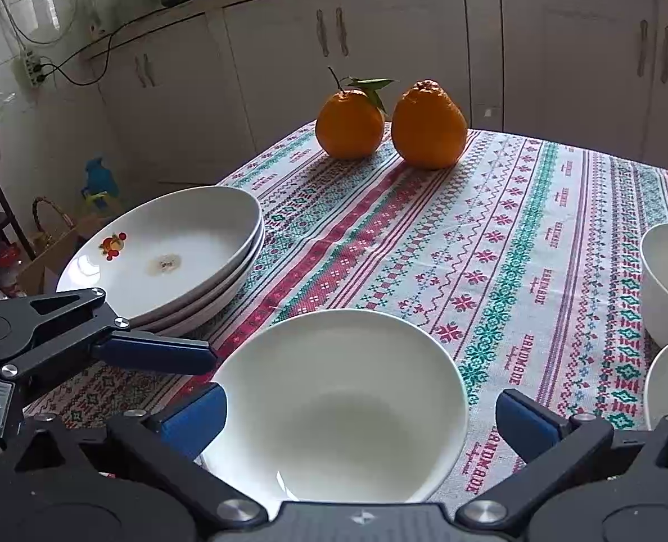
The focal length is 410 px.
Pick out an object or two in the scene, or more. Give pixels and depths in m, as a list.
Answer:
- plates (174,256): 0.367 m
- patterned tablecloth (518,256): 0.301 m

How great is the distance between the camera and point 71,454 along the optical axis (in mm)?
67

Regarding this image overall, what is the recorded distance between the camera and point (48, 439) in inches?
2.92

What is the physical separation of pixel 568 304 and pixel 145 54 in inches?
65.07

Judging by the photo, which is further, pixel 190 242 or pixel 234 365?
pixel 190 242

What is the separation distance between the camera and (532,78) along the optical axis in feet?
2.835

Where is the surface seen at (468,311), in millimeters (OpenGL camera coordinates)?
(88, -26, -264)

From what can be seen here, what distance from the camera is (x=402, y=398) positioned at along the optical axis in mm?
181

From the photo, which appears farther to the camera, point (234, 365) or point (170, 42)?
point (170, 42)

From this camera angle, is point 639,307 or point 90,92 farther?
point 90,92

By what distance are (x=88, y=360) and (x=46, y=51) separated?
186.5 cm

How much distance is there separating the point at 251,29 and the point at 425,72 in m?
0.558

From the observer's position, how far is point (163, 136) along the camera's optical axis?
158.9cm

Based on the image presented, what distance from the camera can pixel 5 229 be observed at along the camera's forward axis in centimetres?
123.7

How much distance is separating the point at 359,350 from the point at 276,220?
229mm

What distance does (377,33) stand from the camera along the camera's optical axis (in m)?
0.976

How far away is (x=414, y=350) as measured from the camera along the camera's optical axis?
0.576ft

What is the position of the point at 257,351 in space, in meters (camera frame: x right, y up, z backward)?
(-0.036, -0.038, -0.193)
